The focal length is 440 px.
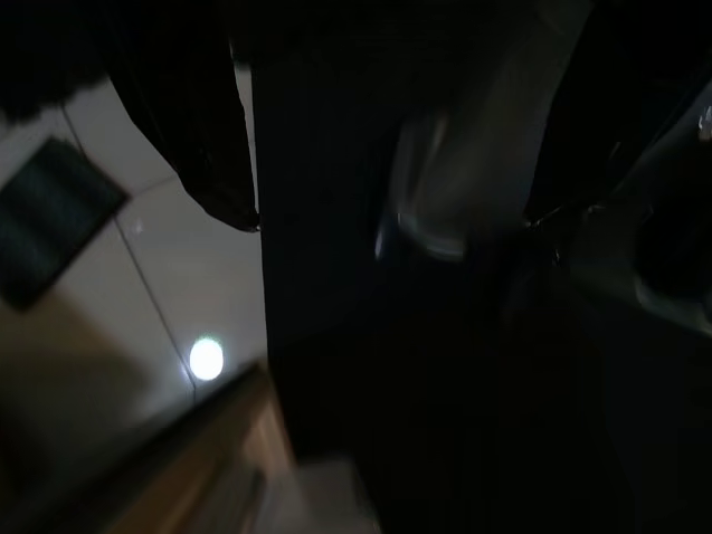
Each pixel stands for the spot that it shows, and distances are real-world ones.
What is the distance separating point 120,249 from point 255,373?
28.2 centimetres

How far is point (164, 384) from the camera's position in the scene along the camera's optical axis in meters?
0.69

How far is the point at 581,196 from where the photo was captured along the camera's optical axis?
82mm

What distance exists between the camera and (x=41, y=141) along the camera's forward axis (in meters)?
0.65

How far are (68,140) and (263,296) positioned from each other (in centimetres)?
36.5

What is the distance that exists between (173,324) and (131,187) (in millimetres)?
221

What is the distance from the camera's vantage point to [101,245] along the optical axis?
678 mm

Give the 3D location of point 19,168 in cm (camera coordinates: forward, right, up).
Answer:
(64.6, -48.9, 14.4)

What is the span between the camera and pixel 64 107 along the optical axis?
67.3 centimetres

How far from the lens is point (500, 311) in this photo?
624 mm

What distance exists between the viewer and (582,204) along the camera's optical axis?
8.5 centimetres

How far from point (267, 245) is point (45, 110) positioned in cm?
38.7

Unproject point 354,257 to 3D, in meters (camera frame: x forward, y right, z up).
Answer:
(0.658, 0.000, 0.013)

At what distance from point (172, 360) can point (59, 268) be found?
0.22 meters

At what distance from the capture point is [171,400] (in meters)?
0.69

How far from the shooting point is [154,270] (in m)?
0.68

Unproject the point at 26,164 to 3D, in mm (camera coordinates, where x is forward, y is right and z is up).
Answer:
(647, -480, 149)
